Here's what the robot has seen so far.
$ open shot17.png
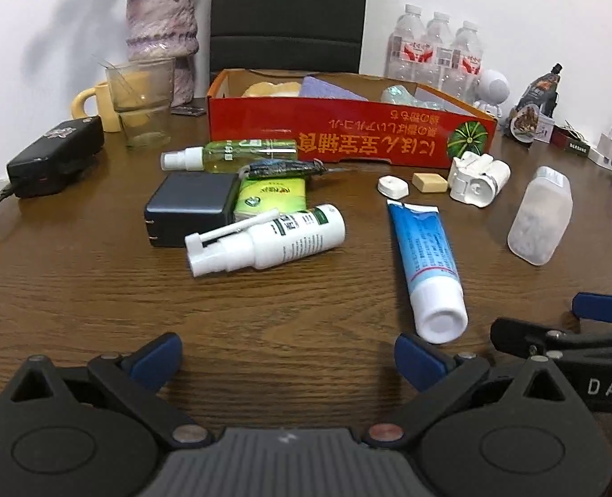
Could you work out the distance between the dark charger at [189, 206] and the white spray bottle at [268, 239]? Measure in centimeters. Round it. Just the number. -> 6
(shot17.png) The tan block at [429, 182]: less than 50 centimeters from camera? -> yes
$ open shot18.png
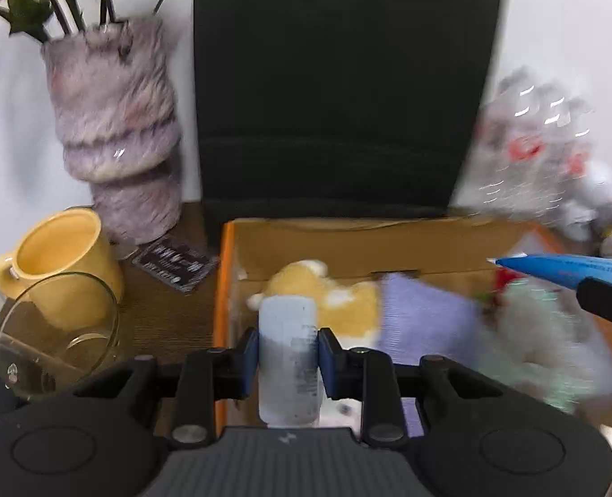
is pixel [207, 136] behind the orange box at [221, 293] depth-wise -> yes
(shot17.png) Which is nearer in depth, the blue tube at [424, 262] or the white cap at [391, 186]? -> blue tube
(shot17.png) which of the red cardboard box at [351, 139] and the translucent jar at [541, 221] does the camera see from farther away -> red cardboard box
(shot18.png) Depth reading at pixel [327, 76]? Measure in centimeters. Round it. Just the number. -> 24
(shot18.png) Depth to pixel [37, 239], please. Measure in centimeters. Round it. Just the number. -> 24
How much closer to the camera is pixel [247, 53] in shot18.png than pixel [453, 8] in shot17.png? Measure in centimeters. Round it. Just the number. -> 30
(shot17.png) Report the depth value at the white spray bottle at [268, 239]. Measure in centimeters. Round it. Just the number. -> 19
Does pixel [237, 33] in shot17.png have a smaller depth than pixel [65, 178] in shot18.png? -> no
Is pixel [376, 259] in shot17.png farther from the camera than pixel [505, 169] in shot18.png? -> no
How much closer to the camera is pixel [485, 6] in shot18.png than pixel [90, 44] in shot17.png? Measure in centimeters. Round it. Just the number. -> 31
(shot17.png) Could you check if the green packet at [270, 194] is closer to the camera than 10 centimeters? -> no
